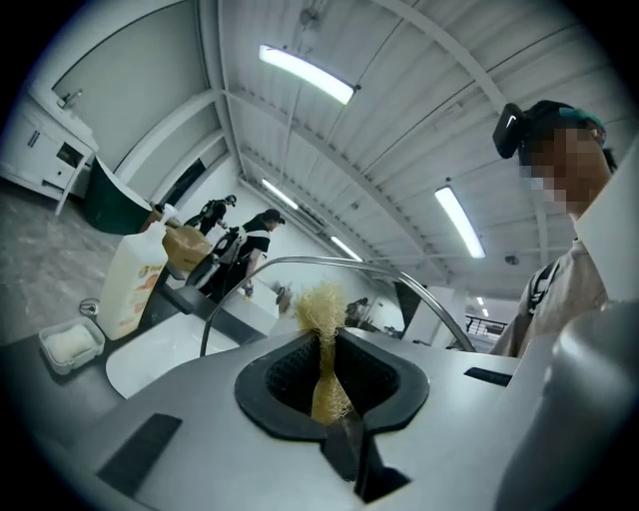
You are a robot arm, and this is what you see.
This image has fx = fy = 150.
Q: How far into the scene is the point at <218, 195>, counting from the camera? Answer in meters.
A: 3.814 m
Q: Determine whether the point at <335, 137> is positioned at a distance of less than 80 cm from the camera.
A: no
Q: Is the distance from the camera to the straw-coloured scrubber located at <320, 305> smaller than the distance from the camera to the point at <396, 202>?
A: yes
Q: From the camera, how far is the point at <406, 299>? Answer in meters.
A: 4.014 m
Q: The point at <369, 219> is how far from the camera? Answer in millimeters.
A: 3173 mm
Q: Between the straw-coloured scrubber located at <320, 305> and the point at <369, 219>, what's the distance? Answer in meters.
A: 3.326 m
